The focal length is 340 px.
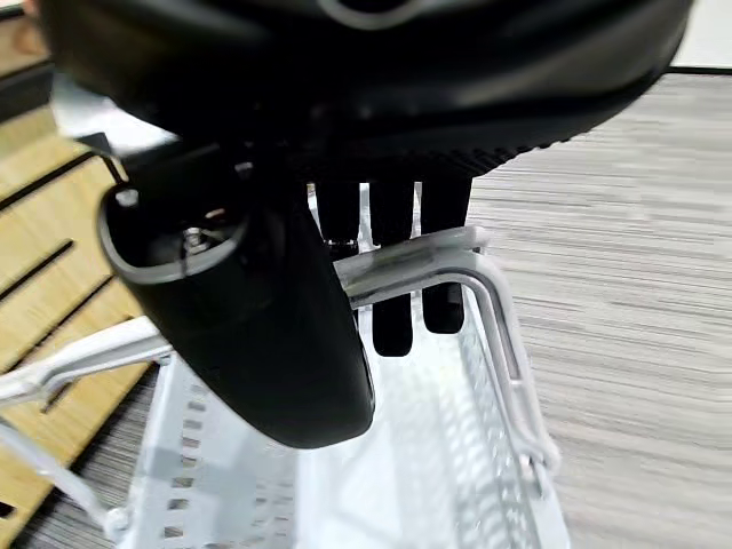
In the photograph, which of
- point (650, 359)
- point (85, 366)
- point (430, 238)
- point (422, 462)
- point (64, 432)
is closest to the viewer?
point (430, 238)

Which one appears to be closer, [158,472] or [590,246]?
[158,472]

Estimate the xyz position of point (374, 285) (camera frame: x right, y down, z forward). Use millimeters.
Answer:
(3, 0, 91)

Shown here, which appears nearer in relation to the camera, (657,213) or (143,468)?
(143,468)

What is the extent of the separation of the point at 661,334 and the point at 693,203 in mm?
633

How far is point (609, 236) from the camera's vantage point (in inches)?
39.23

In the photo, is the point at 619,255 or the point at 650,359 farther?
the point at 619,255

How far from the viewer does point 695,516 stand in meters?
0.494

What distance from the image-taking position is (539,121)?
5.8cm

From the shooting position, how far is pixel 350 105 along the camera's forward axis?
0.053m

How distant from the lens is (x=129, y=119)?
53 millimetres

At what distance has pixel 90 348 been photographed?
13.4 centimetres

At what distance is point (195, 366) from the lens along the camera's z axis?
0.215 ft

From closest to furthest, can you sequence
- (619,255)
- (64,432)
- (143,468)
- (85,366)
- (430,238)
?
(430,238), (85,366), (143,468), (64,432), (619,255)

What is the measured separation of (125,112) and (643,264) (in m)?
1.141

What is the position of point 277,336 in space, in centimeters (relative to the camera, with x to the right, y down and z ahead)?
(-1.6, 1.0, 6.4)

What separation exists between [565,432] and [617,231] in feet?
2.291

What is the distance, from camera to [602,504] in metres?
0.523

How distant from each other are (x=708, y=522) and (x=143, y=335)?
0.762 m

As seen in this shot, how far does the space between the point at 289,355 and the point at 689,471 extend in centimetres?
76.6

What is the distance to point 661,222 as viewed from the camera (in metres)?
1.016

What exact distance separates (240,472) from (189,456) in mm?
59

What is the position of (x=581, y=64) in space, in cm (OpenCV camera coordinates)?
(3.2, -3.3, 5.1)
